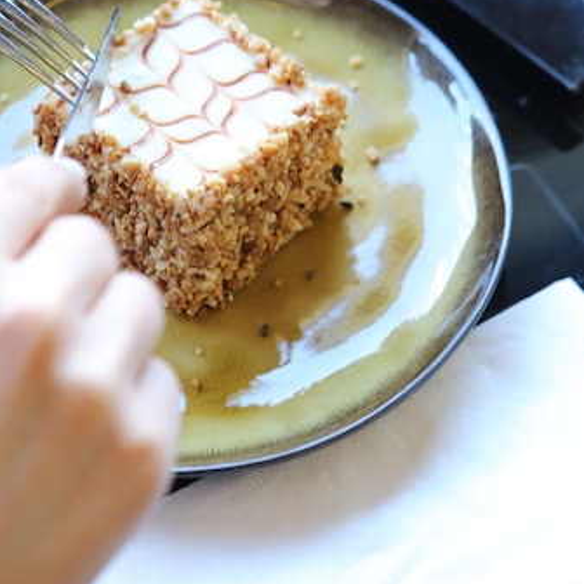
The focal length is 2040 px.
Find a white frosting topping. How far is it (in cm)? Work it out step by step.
Location: (192, 96)
Edge pixels: (110, 75), (296, 120)
Size in the image = sqrt((296 - 110)^2 + (120 - 75)^2) = 191 px
Physical size: about 5.9 cm
Depth = focal length * physical size / size in the image = 2040 * 5.9 / 191 = 63.0 cm
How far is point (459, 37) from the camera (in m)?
0.715
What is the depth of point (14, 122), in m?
0.671
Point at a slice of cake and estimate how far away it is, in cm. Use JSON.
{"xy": [205, 148], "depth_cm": 61.4}
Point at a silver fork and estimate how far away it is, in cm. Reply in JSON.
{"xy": [6, 21], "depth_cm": 61.7}
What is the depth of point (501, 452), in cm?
59.5
